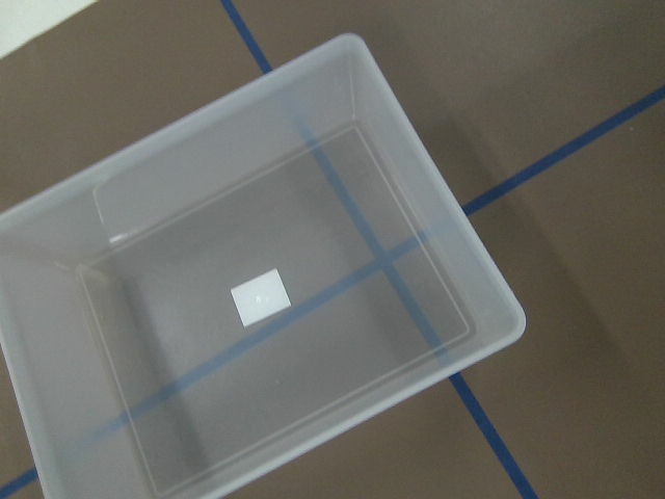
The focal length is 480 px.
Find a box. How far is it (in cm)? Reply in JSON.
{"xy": [268, 270], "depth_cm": 42.4}
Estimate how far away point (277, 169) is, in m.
0.446
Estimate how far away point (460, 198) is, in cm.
42.0
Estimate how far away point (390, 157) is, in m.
0.425
